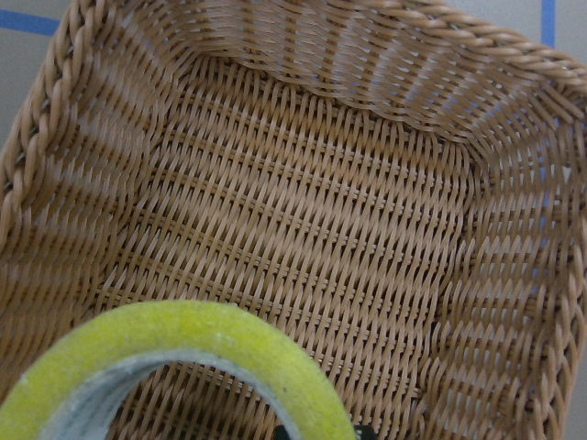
> I need to know: is the spot at pixel <94, 217> over 400 millimeters from the camera?
[A] Yes [B] No
B
> Determine the distance from the spot at pixel <107, 192> to the spot at pixel <204, 95>.
[A] 145 millimeters [B] 74 millimeters
B
> From the camera, how far is the spot at pixel <523, 151>?
[A] 222 millimeters [B] 149 millimeters [C] 100 millimeters
A
> Compute the depth of the spot at pixel <348, 362> in camera coordinates.
[A] 222 millimeters [B] 386 millimeters
A
> Report the depth value at the spot at pixel <394, 333>.
[A] 149 millimeters [B] 350 millimeters [C] 97 millimeters [D] 229 millimeters
D
> Range to the spot at pixel <107, 192>?
[A] 120 millimeters [B] 202 millimeters
B
